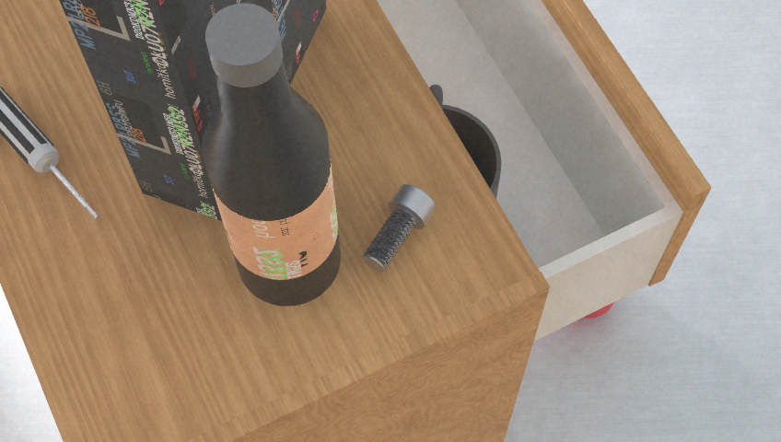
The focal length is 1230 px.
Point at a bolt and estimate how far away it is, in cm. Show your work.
Location: (399, 225)
Endpoints: (371, 267), (422, 190)
Span in the image = √((422 − 371)² + (267 − 190)²) = 92 px
Actual span ≈ 5.3 cm
Depth = focal length × actual span ÷ span in the image = 1230 × 5.3 ÷ 92 = 70.9 cm
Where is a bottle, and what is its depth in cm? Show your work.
Location: (269, 164)
Endpoints: (207, 172), (327, 136)
Span in the image = √((327 − 207)² + (172 − 136)²) = 125 px
Actual span ≈ 5.8 cm
Depth = focal length × actual span ÷ span in the image = 1230 × 5.8 ÷ 125 = 57.1 cm
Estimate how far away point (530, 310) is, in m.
0.72
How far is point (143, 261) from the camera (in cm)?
70.7
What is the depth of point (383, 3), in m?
0.97
